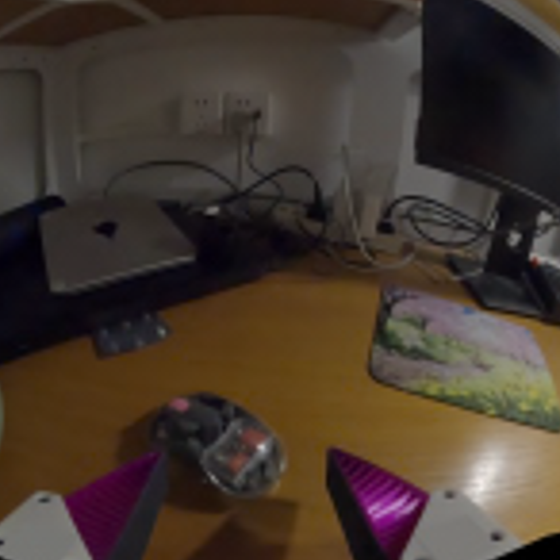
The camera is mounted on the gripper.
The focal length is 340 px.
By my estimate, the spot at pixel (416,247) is 63.8 cm from the camera.
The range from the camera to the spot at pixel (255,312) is 37.2 cm.
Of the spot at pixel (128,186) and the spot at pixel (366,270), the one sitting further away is the spot at pixel (128,186).
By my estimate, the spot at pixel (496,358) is 34.0 cm from the camera.
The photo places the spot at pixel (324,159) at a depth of 62.6 cm.
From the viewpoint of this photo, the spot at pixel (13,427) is 18.6 cm away.
